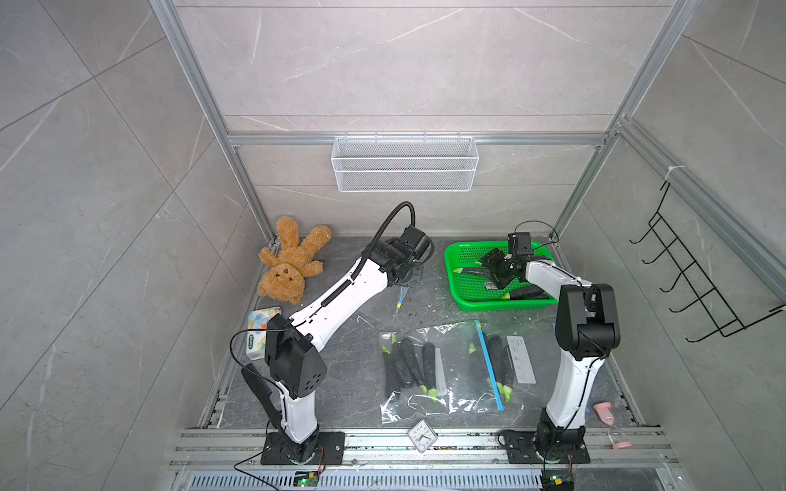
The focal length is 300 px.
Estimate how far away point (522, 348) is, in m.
0.893
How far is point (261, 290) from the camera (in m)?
0.996
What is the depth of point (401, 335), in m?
0.948
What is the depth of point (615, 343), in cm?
55.6
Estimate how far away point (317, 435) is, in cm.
67.3
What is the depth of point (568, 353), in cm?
58.6
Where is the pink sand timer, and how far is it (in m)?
(605, 410), 0.798 m
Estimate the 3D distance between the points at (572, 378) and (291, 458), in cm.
63.8
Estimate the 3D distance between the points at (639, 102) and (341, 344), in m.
1.122
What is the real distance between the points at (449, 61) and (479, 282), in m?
0.688
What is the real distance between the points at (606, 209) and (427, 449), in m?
0.920
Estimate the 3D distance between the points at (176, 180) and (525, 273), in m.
0.915
